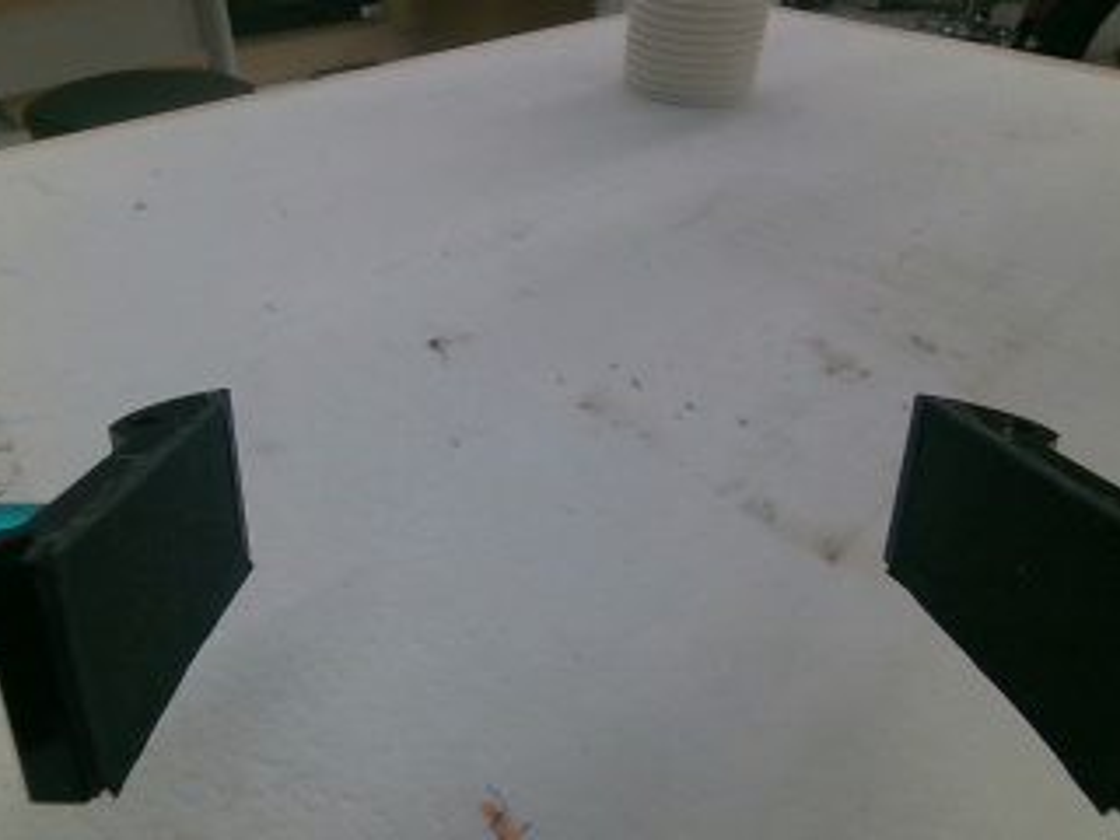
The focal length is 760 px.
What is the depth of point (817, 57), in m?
0.497
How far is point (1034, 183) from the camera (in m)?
0.332
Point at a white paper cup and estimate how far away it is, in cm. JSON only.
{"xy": [694, 40], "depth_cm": 38.1}
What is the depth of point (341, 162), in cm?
33.9
